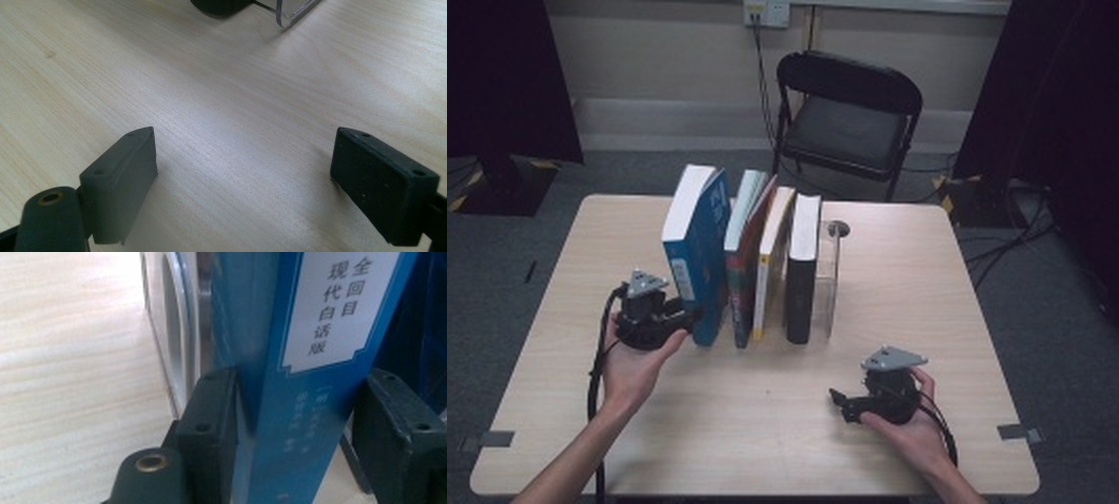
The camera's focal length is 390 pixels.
The camera sees point (290, 490) at a depth of 0.131 m.
distance from point (122, 419) to point (277, 453) is roughly 0.135 m
Measured from the camera, the closer of point (122, 419) and point (277, 453) is point (277, 453).
Seen from the camera, point (333, 400) lies at a depth of 0.086 m.
Between point (67, 440) and point (290, 490), the distance is 0.125 m.
The z-distance from the camera to point (437, 319) is 0.131 m.
The distance from point (437, 456) to point (437, 319) is 0.080 m.
The depth of point (67, 440) is 0.204 m.
